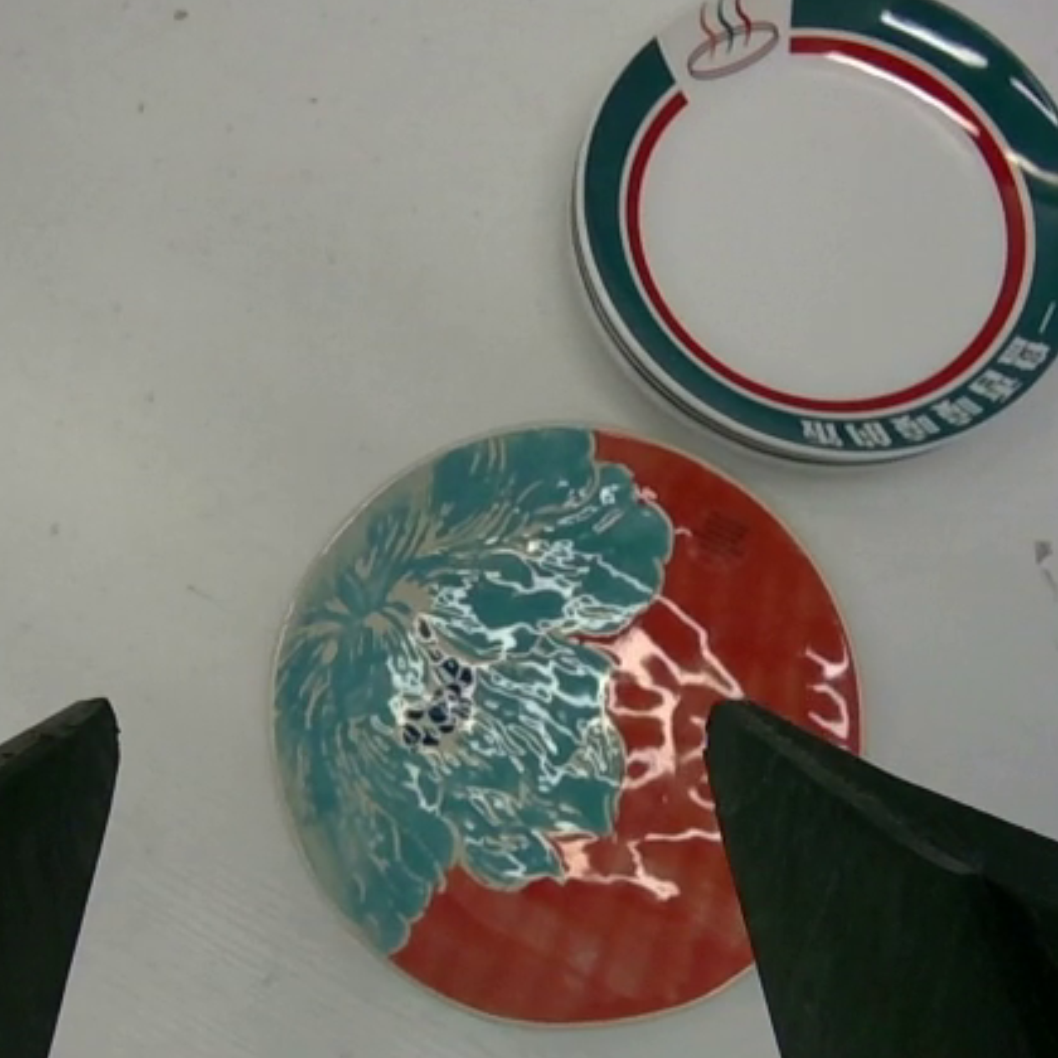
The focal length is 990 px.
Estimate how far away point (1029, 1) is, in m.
0.44
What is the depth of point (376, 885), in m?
0.35
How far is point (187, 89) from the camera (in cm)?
41.9
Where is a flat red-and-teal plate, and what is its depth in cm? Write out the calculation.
Location: (573, 719)
Opposite edges: (419, 980), (686, 458)
Apparent span = √((686 - 419)² + (980 - 458)²) = 586 px
Physical span ≈ 21.2 cm
Distance = focal length × physical span / apparent span = 990 × 21.2 / 586 = 35.8 cm
